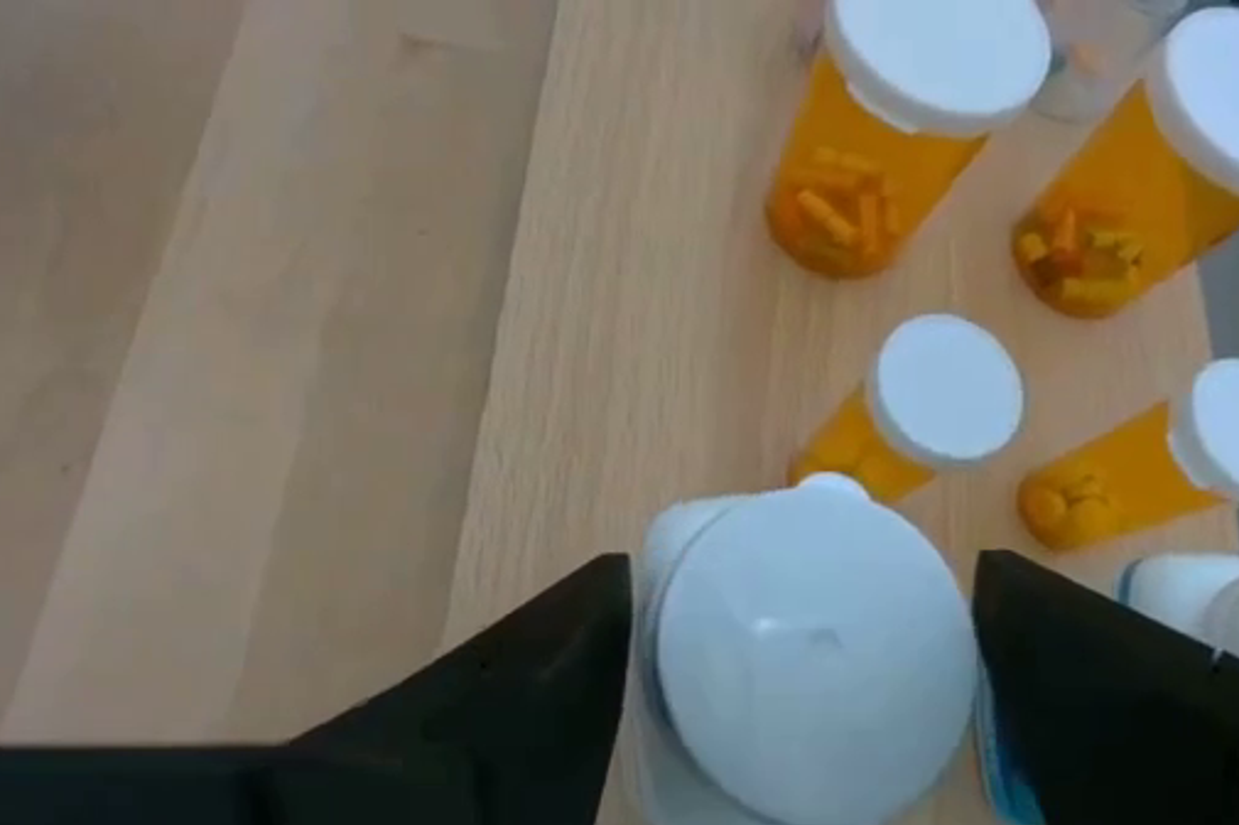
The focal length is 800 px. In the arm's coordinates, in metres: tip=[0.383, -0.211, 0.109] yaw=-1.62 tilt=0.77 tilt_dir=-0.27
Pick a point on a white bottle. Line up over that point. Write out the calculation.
White bottle: at (801, 649)
Where the gripper would land: (801, 579)
Gap right in the picture ~ -0.005 m
Gap up in the picture ~ -0.012 m
Picture right, in the arm's axes = (cos(yaw), sin(yaw)) = (cos(-1.62), sin(-1.62)) = (-0.049, -0.999)
Picture up, in the arm's axes = (-sin(yaw), cos(yaw)) = (0.999, -0.049)
Move = gap right * picture right + gap up * picture up = -0.005 * (-0.049, -0.999) + (-0.012) * (0.999, -0.049) = (-0.012, 0.006) m
New position = tip + move = (0.383, -0.211) + (-0.012, 0.006) = (0.371, -0.205) m
Distance to move = sqrt((-0.012)**2 + 0.006**2) = 0.013 m
Lined up before moving (within 0.02 m)? 0.013 < 0.02, so yes
